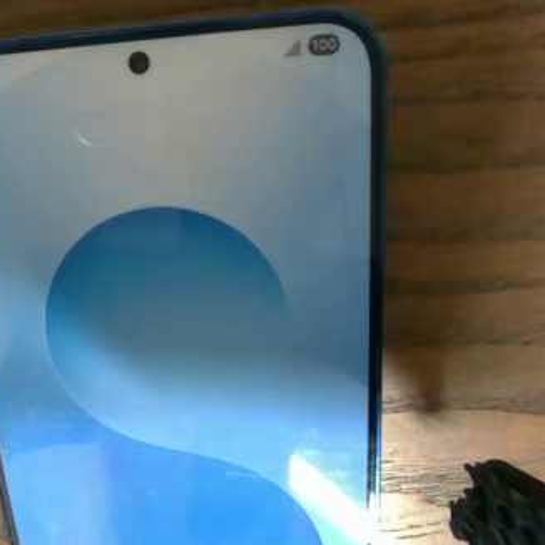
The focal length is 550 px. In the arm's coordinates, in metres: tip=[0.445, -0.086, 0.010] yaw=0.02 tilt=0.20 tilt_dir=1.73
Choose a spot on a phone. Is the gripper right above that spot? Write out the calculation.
Phone: at (156, 159)
Where the gripper would land: (198, 469)
Offset right in the picture: about -0.008 m
Offset up in the picture: about 0.057 m
Picture right, in the arm's axes = (cos(yaw), sin(yaw)) = (cos(0.02), sin(0.02)) = (1.000, 0.020)
Picture up, in the arm's axes = (-sin(yaw), cos(yaw)) = (-0.020, 1.000)
Move = offset right * picture right + offset up * picture up = -0.008 * (1.000, 0.020) + 0.057 * (-0.020, 1.000) = (-0.009, 0.057) m
New position = tip + move = (0.445, -0.086) + (-0.009, 0.057) = (0.436, -0.029) m
Length of the move = sqrt((-0.009)^2 + 0.057^2) = 0.058 m
Lined up (within 0.02 m)? 0.058 >= 0.02, so no
